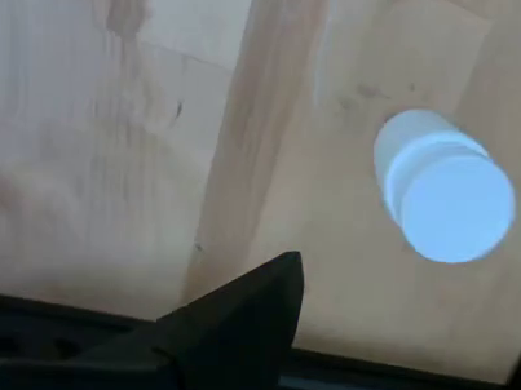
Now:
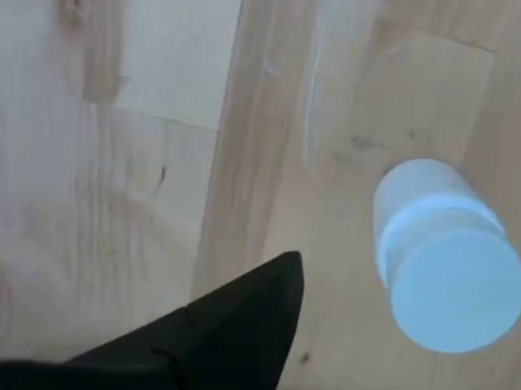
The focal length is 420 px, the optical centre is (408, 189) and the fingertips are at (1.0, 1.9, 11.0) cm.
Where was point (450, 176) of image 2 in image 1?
[445, 123]
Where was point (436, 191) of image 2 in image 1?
[438, 130]
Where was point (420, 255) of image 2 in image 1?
[428, 177]
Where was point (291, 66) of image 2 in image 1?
[308, 13]
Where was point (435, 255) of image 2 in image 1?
[440, 177]
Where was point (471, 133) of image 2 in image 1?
[463, 90]
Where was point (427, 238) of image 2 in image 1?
[434, 162]
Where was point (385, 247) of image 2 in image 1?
[395, 174]
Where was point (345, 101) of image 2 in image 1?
[355, 51]
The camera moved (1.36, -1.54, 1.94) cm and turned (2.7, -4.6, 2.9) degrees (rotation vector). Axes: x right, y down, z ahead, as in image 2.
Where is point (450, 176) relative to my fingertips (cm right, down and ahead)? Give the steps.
In image 1: (445, 123)
Lens distortion: small
With the camera's turn undone = (445, 123) rotated by (-2.7, 4.6, -2.9) degrees = (476, 140)
Parallax in y = 140 - 176 = -36 px
Pixels from centre = 140 - 189 = -49 px
Depth = (focal length * move down - pixels from centre * move ahead) / parallax = (420 * (-1.54) - (-49) * 1.94) / (-36) = (-646.8 - (-95.06)) / (-36) = -551.74 / (-36) = 15.3 cm
Right of the camera = (x - centre x) * depth / focal length = (450 - 408) * 15.3 / 420 = 1.5 cm
Down from the camera = (y - centre y) * depth / focal length = (176 - 189) * 15.3 / 420 = -0.5 cm
From the fingertips = (right, down, depth) - fingertips = (1.5, -0.5, 15.3) - (1.0, 1.9, 11.0) = (0.5, -2.4, 4.3) cm
Is that point where the fingertips would close? no
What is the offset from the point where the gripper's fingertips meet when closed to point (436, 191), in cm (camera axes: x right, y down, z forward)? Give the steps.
In image 1: (438, 130)
Lens distortion: small
With the camera's turn undone = (438, 130) rotated by (-2.7, 4.6, -2.9) degrees = (469, 147)
Parallax in y = 147 - 191 = -44 px
Pixels from centre = 147 - 189 = -42 px
Depth = (focal length * move down - pixels from centre * move ahead) / parallax = (420 * (-1.54) - (-42) * 1.94) / (-44) = (-646.8 - (-81.48)) / (-44) = -565.32 / (-44) = 12.8 cm
Right of the camera = (x - centre x) * depth / focal length = (436 - 408) * 12.8 / 420 = 0.9 cm
Down from the camera = (y - centre y) * depth / focal length = (191 - 189) * 12.8 / 420 = 0.1 cm
From the fingertips = (right, down, depth) - fingertips = (0.9, 0.1, 12.8) - (1.0, 1.9, 11.0) = (-0.1, -1.8, 1.8) cm
Is that point where the fingertips would close? no
